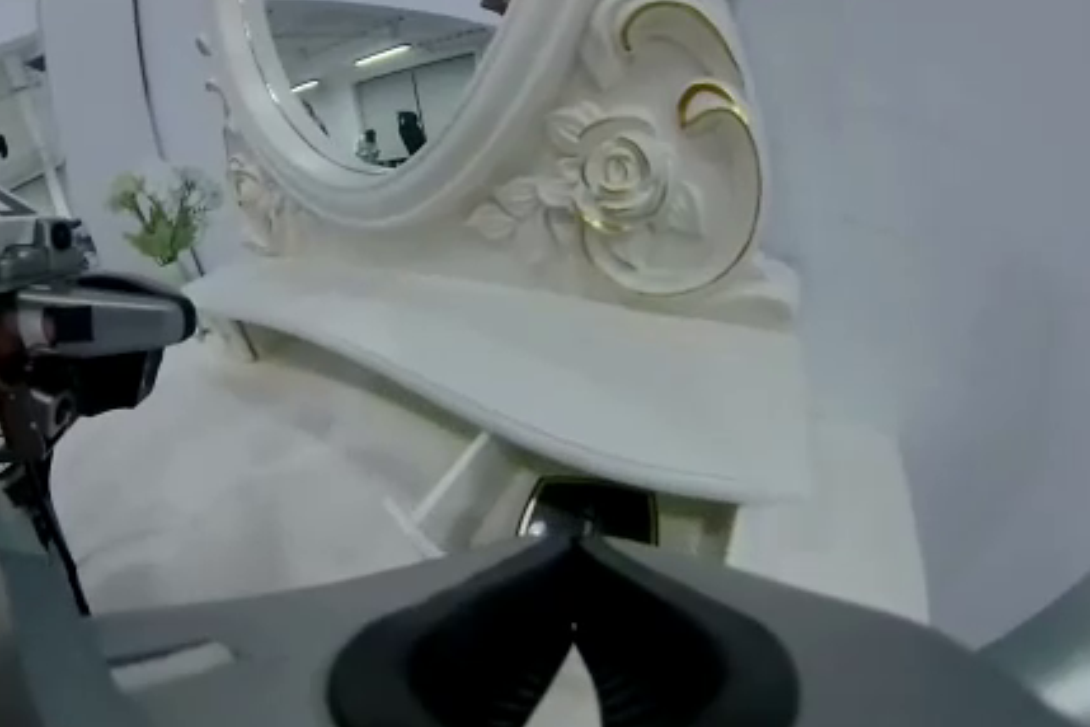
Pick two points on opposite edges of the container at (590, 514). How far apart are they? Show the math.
True span ≈ 7.2 cm
Opposite edges: (523, 503), (658, 513)
Span in pixels = √((658 − 523)² + (513 − 503)²) = 135 px
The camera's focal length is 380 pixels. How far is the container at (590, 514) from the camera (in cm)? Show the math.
Depth = focal length × true span ÷ span in pixels = 380 × 7.2 ÷ 135 = 20.3 cm
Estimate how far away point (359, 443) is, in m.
0.299
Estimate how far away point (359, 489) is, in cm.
25.9
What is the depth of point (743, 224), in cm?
21.4
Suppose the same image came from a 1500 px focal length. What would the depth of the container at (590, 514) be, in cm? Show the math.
Depth = focal length × true span ÷ span in pixels = 1500 × 7.2 ÷ 135 = 80.0 cm
